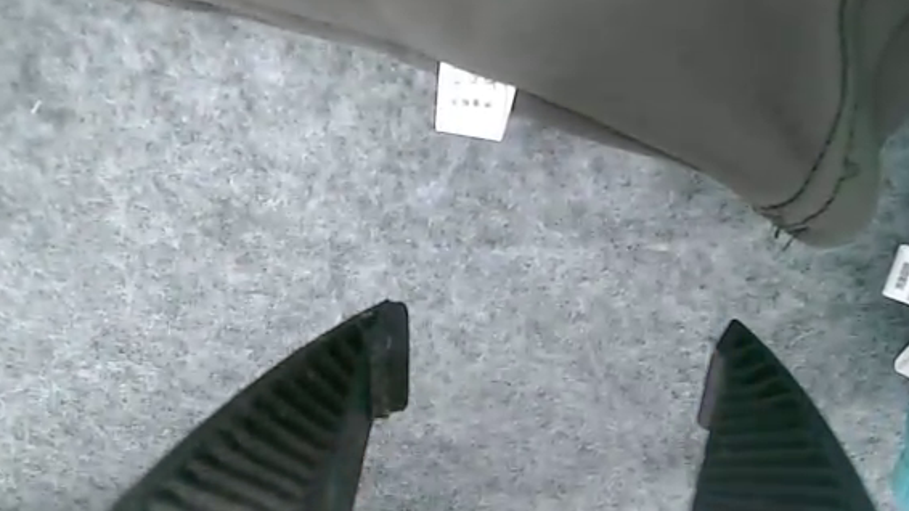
How wide do my fingers need to spread to hold the small white label seen at 474,100? In centimeters, please. Number only.
Answer:
1.6
Give me the depth of the small white label seen at 474,100. In centimeters, please. Number only.
Answer:
15.2
